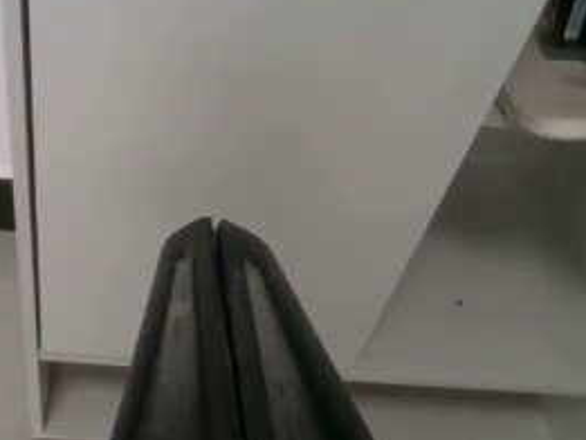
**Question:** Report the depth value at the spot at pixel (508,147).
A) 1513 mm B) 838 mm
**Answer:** B

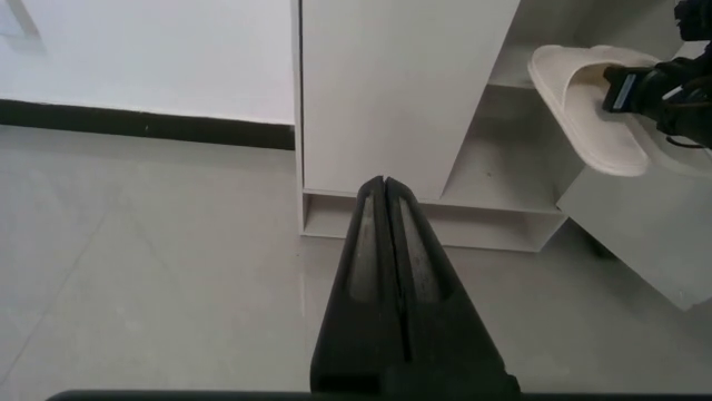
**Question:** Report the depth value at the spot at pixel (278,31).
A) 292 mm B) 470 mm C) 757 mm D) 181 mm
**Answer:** C

